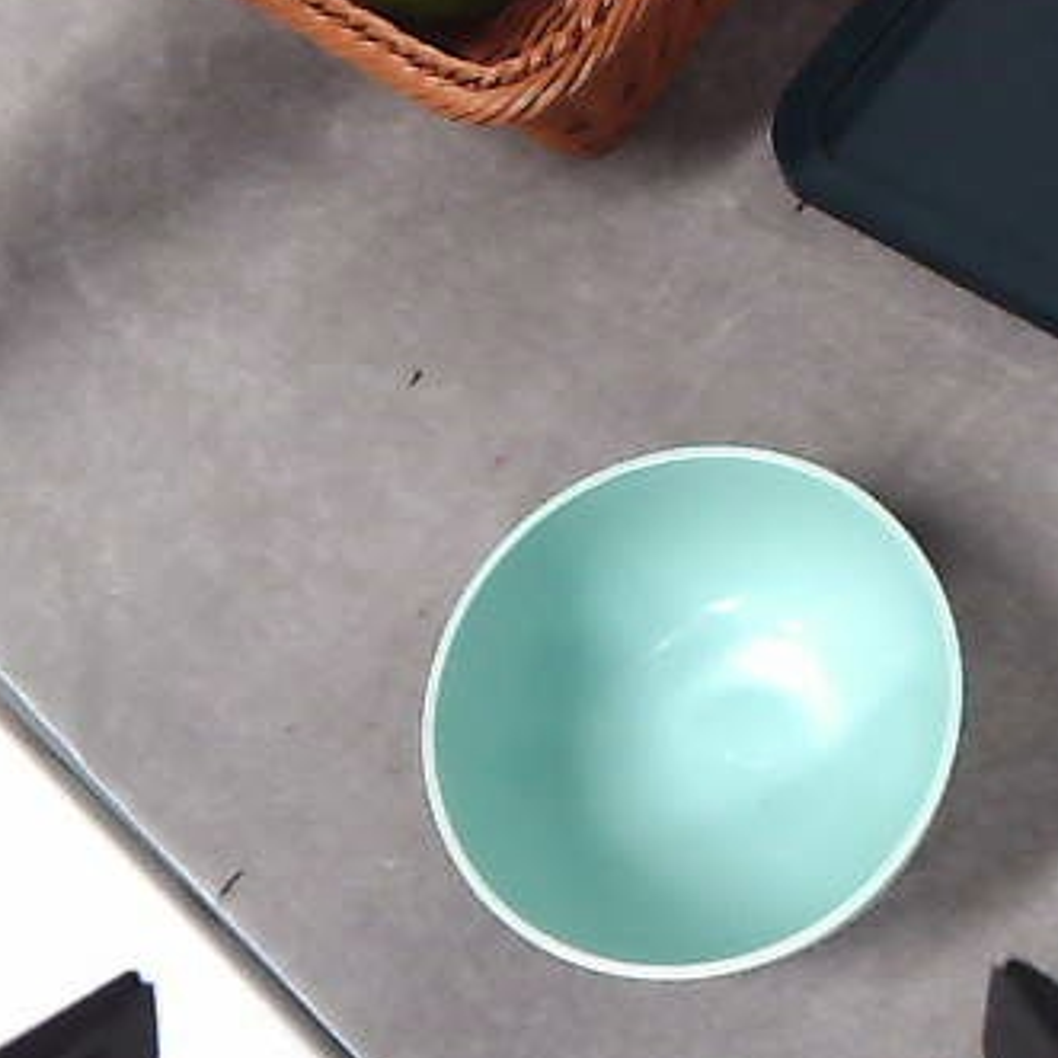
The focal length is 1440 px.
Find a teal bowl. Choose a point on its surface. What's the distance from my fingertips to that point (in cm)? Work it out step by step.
Where the fingertips would meet: at (583, 1013), depth ≈ 12.3 cm
Teal bowl: at (692, 695), depth ≈ 36.3 cm
Forward = object depth - fingertip depth = 36.3 - 12.3 = 24.0 cm
Right of the fingertips ≈ 2.9 cm
Down from the fingertips ≈ -2.3 cm
Distance = √(forward² + right² + down²) = √(24.0² + 2.9² + (-2.3)²) = 24.3 cm
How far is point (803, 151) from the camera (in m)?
0.40
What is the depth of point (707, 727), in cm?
35.9
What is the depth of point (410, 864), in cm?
38.1
